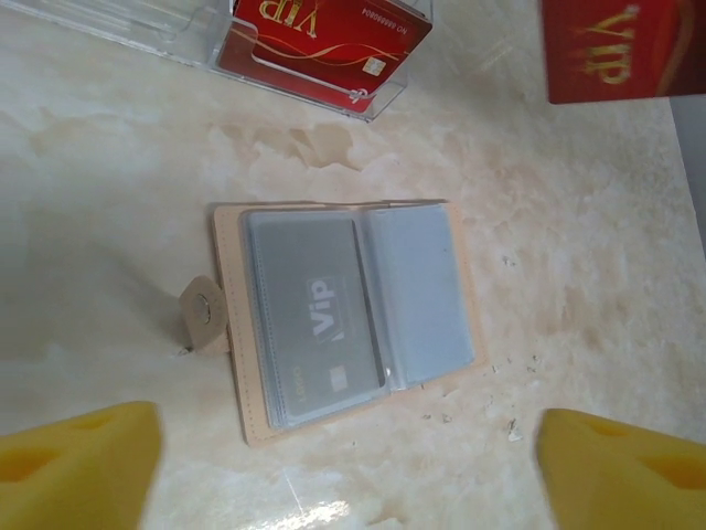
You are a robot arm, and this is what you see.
The range from the camera to the thin red card seen at <618, 50> is 136 mm.
The straight-line distance between the counter seen at <111, 166> and the thin red card seen at <618, 50> is 184 mm.
Between the grey VIP card seen at <314, 320> and the counter seen at <111, 166>, the one that lies farther from the camera is the grey VIP card.
The camera sees point <63, 456> at a depth of 67 mm.
A string stretched from the grey VIP card seen at <314, 320> to point <468, 373> would measure 117 mm.
Of the tan card holder seen at <228, 254> and point <50, 477>, the one in front from the camera's view is point <50, 477>.
Point <468, 373> is at a depth of 265 mm.
